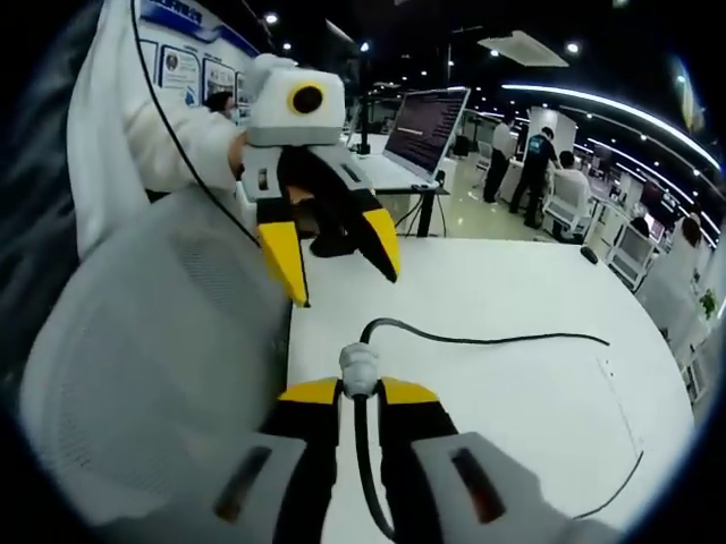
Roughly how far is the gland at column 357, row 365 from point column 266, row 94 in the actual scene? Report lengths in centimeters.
18.8 cm
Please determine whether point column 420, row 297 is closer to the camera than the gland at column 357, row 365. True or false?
False
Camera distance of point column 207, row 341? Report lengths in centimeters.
20.7 cm
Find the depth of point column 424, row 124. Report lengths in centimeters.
51.4 cm
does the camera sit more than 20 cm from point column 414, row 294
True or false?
True
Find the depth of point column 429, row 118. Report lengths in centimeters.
49.5 cm
